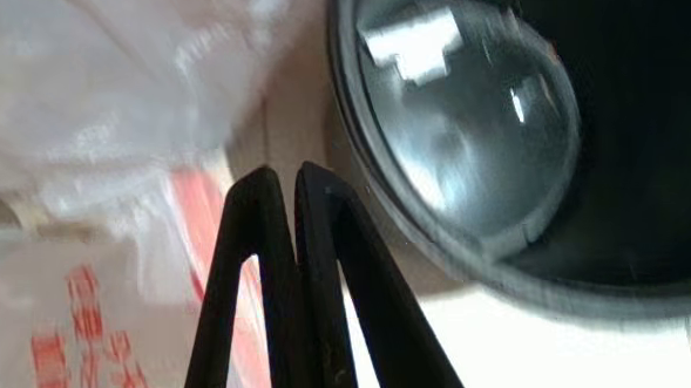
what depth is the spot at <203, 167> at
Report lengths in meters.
Somewhere near 0.51 meters.

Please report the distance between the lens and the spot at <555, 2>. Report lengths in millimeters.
Its depth is about 509 millimeters.

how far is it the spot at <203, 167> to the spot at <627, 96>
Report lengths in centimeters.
27 centimeters

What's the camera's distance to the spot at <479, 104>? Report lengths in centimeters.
Approximately 54 centimeters.

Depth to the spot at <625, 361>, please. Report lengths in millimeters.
The spot at <625, 361> sits about 584 millimeters away.

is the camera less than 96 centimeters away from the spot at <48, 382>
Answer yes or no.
Yes

